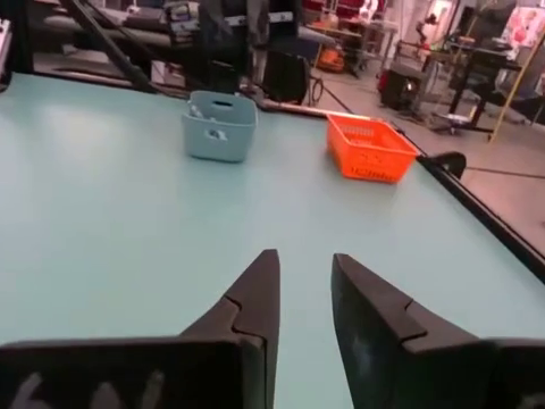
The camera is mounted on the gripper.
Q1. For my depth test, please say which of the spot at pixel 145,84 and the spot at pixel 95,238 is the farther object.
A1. spot at pixel 145,84

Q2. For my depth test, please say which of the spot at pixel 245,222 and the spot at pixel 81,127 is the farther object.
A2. spot at pixel 81,127

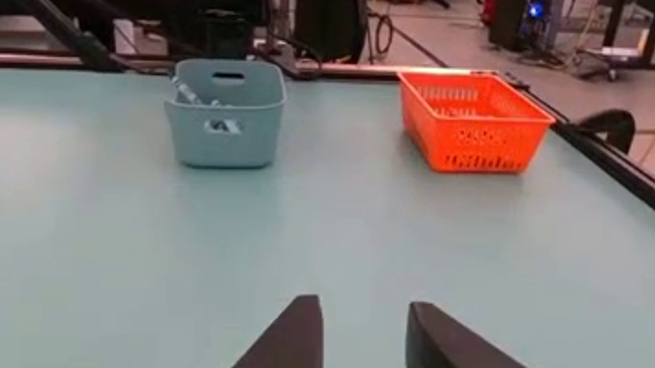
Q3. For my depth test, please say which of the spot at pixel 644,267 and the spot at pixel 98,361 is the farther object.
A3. spot at pixel 644,267

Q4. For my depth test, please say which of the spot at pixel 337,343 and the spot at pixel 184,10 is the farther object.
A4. spot at pixel 184,10

